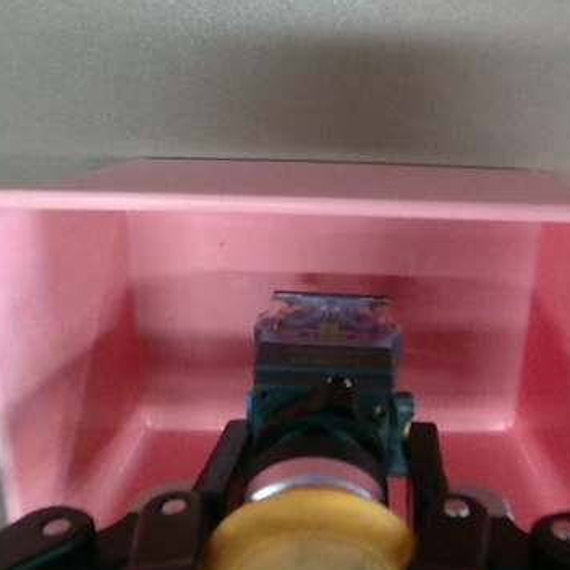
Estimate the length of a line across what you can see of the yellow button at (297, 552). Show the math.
Actual size: about 3.5 cm
Edges: (208, 552), (410, 552)
Size in pixels = 410 - 208 = 202 px
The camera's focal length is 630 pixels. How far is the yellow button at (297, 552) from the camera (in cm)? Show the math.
Depth = focal length * actual size / size in pixels = 630 * 3.5 / 202 = 10.9 cm
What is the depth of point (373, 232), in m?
0.198
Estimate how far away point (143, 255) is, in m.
0.194
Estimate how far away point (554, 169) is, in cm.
19.7
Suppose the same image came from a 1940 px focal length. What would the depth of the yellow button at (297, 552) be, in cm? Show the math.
Depth = focal length * actual size / size in pixels = 1940 * 3.5 / 202 = 33.6 cm
